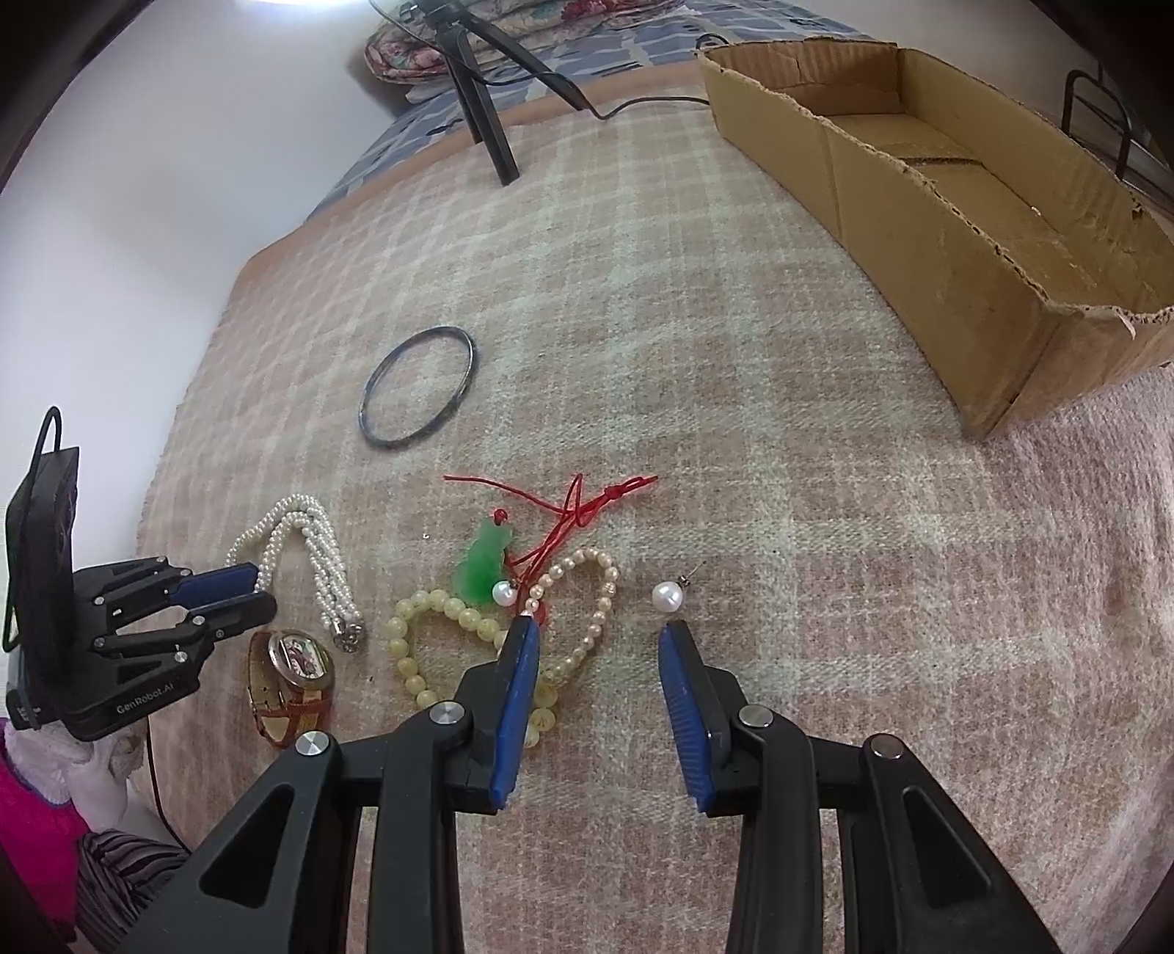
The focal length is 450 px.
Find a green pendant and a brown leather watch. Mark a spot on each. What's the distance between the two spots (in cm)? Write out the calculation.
Green pendant: pixel (475, 577), depth ≈ 15.0 cm
Brown leather watch: pixel (291, 667), depth ≈ 14.8 cm
Offset in the image plane ≈ 9.3 cm
Depth offset = 15.0 - 14.8 = 0.2 cm
Straight-line distance = √(offset in the image plane² + depth offset²) = √(9.3² + 0.2²) = 9.3 cm
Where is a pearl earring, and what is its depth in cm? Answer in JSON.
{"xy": [666, 594], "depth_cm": 12.3}
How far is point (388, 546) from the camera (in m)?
0.171
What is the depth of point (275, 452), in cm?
23.5
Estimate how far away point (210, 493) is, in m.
0.262
